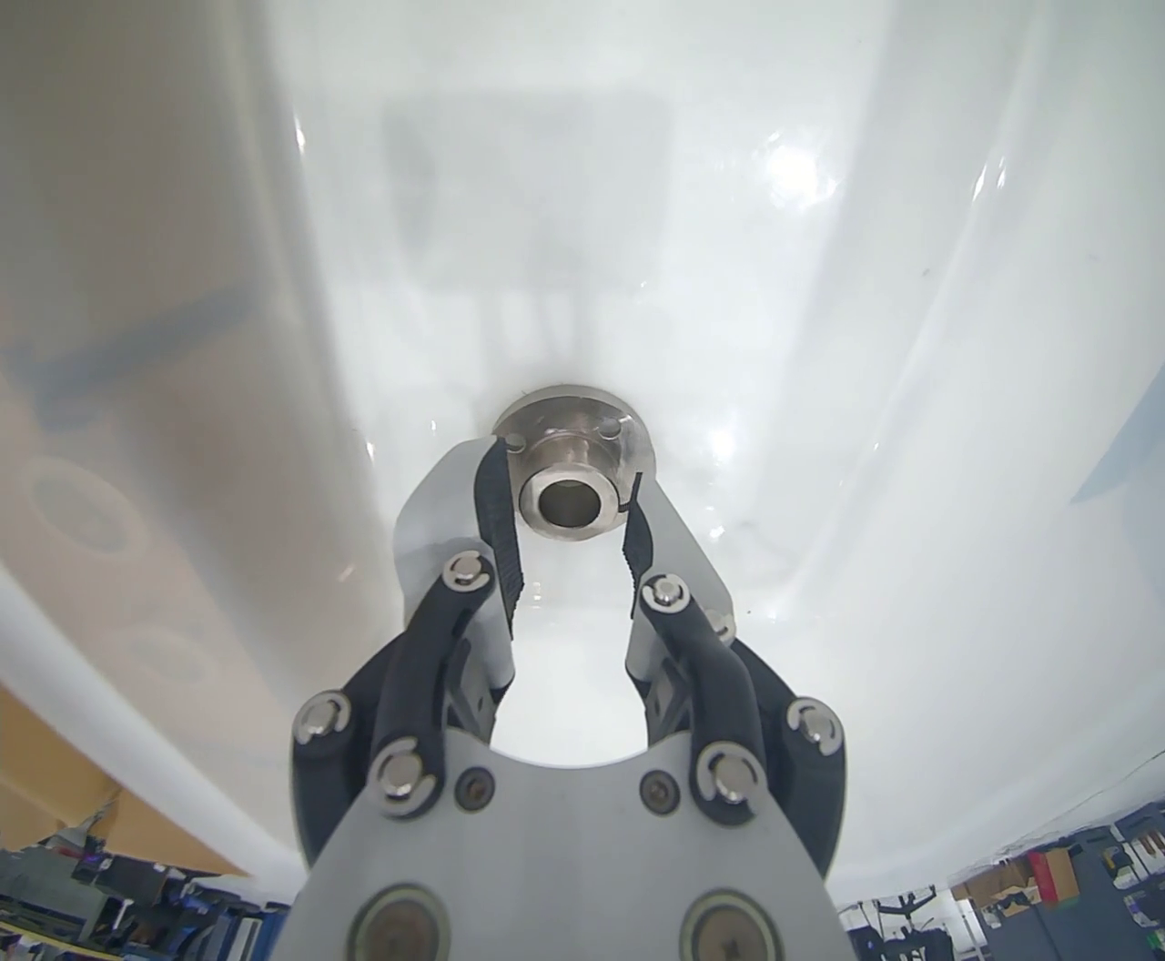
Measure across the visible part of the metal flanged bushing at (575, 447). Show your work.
Real size ≈ 4.6 cm
Edge pixels: (558, 387), (600, 533)
Apparent size = √((600 − 558)² + (533 − 387)²) = 152 px
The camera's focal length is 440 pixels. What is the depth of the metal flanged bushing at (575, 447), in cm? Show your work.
Depth = focal length × real size ÷ apparent size = 440 × 4.6 ÷ 152 = 13.3 cm
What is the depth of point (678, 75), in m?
0.09
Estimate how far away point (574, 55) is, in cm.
8.8
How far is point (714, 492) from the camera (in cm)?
15.6
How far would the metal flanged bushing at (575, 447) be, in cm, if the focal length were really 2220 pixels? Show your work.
Depth = focal length × real size ÷ apparent size = 2220 × 4.6 ÷ 152 = 67.2 cm
